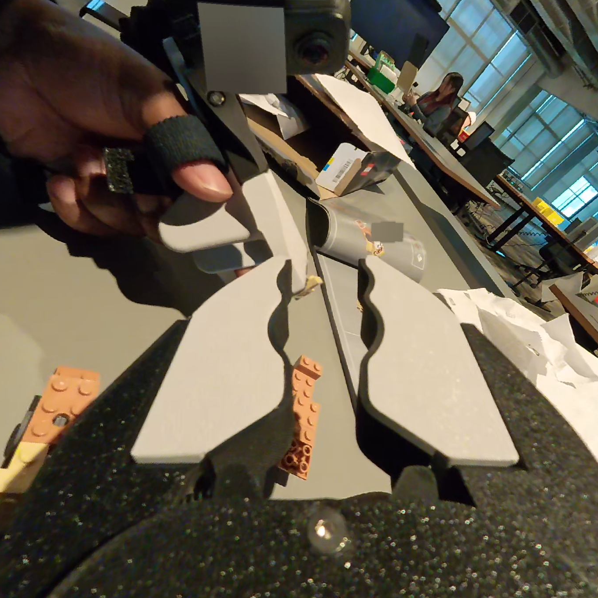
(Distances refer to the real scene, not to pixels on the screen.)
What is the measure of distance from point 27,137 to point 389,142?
1.485ft

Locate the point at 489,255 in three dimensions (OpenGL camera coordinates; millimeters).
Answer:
(2615, 608, -4602)

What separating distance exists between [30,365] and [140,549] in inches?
5.47

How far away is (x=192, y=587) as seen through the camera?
47mm

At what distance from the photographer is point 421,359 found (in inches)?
3.21

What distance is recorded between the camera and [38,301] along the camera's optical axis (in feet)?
0.576

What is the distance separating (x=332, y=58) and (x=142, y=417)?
0.226 metres

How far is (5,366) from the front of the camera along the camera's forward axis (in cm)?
15.2

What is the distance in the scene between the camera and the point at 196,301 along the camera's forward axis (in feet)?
0.742

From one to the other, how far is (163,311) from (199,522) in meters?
0.169

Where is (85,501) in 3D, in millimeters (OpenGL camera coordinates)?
(-33, -32, -60)

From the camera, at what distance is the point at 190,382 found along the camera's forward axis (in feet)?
0.259

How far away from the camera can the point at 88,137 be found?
0.183 m

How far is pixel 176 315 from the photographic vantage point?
0.695ft

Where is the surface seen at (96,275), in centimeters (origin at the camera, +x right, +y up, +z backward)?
(-10.8, 1.4, -20.1)

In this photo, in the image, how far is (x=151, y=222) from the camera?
0.638 feet

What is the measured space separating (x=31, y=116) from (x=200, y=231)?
96 mm

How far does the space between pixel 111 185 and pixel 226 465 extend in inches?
5.83
